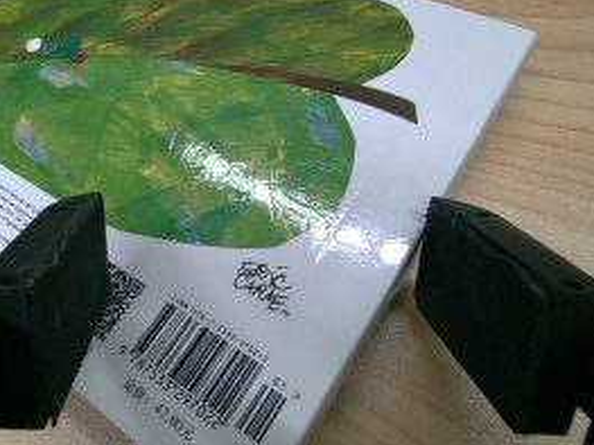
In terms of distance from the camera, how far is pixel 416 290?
0.328 ft

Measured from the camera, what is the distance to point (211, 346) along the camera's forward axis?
8.9 cm

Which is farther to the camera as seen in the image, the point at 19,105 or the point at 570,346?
the point at 19,105

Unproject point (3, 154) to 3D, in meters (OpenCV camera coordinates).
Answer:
(-0.076, -0.018, 0.116)

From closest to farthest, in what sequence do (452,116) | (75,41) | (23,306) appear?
(23,306), (452,116), (75,41)

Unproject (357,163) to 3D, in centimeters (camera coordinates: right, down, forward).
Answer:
(1.2, -1.2, 10.4)

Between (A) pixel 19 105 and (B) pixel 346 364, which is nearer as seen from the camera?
(B) pixel 346 364

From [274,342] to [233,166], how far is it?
1.51 inches

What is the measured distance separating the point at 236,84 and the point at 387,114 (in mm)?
37

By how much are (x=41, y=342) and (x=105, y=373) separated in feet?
0.09

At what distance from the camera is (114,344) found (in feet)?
0.29

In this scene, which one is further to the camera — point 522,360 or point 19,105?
point 19,105

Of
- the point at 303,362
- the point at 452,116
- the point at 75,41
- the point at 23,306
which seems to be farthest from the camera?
the point at 75,41

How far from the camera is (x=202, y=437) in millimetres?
82

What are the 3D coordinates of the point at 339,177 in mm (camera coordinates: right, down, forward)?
(8, -9, 103)

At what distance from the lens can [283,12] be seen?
133 mm

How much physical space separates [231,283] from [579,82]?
111 mm

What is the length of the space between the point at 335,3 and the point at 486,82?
0.150ft

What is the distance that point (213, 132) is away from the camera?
0.364 ft

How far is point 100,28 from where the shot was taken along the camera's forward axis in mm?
139

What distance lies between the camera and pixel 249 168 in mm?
104

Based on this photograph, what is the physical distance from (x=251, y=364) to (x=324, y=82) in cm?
6.6

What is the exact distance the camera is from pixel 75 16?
0.14m
